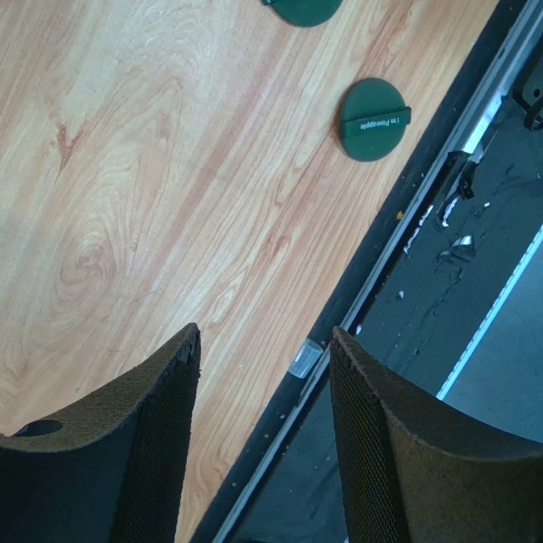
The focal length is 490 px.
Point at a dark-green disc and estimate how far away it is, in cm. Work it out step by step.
Location: (375, 111)
Endpoints: (354, 158), (389, 84)
Span in pixels = sqrt((389 - 354)^2 + (158 - 84)^2) = 82 px
Physical span ≈ 5.2 cm
Distance from the camera = focal length * physical span / span in pixels = 490 * 5.2 / 82 = 31.1 cm
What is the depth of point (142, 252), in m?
0.296
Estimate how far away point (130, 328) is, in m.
0.310
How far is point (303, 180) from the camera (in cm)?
32.1
